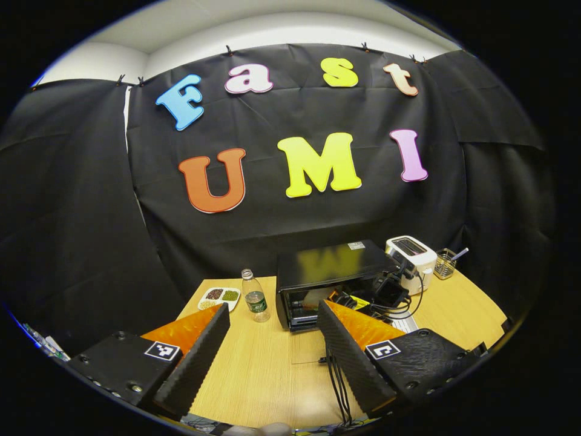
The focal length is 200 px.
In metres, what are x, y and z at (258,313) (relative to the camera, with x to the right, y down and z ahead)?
(-0.089, 0.322, 0.500)

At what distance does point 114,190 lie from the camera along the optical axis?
54.8 centimetres

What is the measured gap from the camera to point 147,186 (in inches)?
27.92

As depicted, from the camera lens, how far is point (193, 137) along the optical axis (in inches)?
27.94

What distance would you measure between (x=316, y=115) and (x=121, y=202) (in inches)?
37.47

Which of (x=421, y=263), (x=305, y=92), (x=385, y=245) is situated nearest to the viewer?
(x=421, y=263)

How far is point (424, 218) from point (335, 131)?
25.41 inches

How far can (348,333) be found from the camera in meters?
0.090

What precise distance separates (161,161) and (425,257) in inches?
43.76

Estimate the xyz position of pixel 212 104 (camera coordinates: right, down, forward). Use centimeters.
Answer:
(-33.7, -58.7, 67.8)

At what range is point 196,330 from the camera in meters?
0.087

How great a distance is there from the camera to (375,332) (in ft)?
0.283

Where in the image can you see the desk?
(253,375)

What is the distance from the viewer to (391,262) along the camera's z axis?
0.442 meters

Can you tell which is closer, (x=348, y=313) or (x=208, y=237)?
(x=348, y=313)

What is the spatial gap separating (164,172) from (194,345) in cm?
88.6

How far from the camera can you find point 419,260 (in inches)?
18.45

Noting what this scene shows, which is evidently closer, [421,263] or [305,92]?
[421,263]
